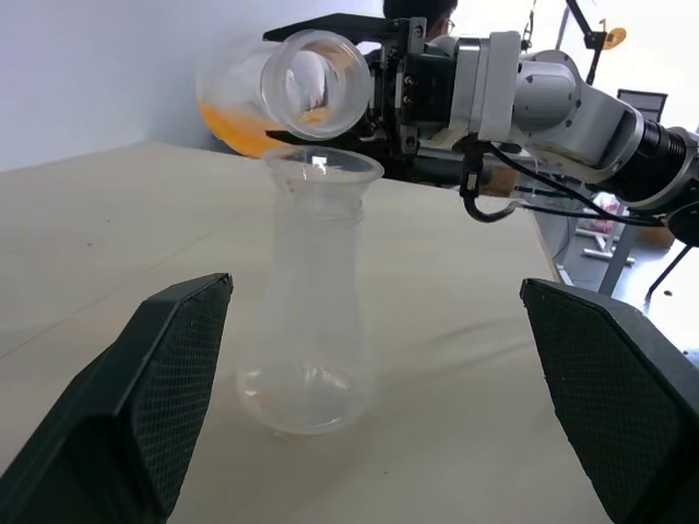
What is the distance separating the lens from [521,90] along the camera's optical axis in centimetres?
25.2

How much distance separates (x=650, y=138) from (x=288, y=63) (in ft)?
0.784

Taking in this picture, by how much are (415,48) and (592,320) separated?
20.1 cm

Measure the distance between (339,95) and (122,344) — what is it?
20.3 cm

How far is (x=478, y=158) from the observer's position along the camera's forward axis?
25.4 cm

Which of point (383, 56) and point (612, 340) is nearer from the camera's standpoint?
point (612, 340)

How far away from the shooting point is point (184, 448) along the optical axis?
0.072m

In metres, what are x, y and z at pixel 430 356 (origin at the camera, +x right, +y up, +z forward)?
(0.060, -0.069, 0.323)

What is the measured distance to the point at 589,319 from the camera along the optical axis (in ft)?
0.249

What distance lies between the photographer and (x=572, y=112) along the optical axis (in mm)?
263

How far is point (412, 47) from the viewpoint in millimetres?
230

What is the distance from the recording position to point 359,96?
0.764ft

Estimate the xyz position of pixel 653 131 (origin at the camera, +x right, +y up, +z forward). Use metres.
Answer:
(0.202, 0.089, 0.284)

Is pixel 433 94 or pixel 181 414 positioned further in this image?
pixel 433 94

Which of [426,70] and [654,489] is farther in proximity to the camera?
[426,70]

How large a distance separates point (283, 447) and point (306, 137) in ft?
0.554

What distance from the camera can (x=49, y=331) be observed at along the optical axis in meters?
0.303
